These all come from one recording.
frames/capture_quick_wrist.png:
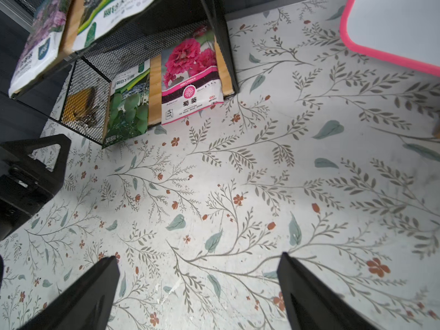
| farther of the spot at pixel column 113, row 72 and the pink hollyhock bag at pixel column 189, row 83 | The spot at pixel column 113, row 72 |
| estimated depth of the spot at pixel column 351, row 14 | 19.0 centimetres |
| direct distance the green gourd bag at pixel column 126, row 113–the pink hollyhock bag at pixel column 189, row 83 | 15.0 centimetres |
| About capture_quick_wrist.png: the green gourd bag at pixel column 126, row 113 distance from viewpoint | 36.3 centimetres |
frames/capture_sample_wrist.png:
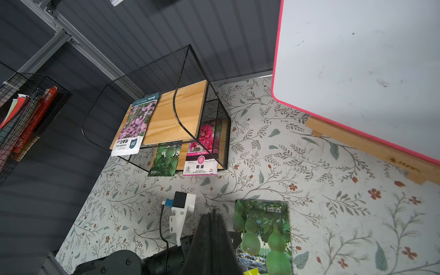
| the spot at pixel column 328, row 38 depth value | 26.2 centimetres |
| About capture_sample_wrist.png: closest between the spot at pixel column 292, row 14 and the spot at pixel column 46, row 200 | The spot at pixel column 292, row 14 |
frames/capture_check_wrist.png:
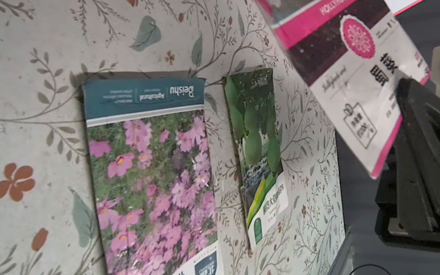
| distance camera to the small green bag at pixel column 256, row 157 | 38.5 centimetres |
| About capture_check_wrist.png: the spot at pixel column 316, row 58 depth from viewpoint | 13.9 centimetres |
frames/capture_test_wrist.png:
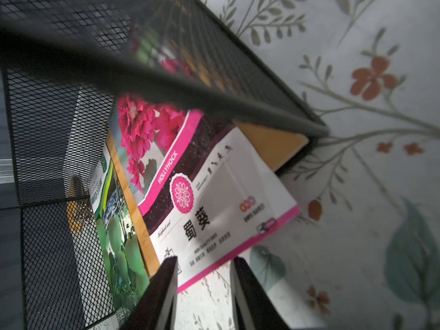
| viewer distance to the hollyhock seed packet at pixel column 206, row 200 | 10.8 centimetres |
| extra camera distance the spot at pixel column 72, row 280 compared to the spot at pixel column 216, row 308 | 33.7 centimetres |
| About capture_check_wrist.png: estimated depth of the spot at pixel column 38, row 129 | 19.0 centimetres |
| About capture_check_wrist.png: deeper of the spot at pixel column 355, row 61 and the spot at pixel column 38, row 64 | The spot at pixel column 38, row 64 |
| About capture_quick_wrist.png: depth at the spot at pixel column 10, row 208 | 18.3 centimetres |
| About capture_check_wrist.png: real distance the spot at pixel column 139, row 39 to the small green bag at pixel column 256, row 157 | 18.8 centimetres |
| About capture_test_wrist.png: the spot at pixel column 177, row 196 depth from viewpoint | 12.8 centimetres |
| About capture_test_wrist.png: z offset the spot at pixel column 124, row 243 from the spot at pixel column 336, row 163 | 11.0 centimetres |
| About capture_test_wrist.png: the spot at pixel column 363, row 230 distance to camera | 7.7 centimetres |
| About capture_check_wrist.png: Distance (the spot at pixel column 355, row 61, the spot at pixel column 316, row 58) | 2.6 centimetres |
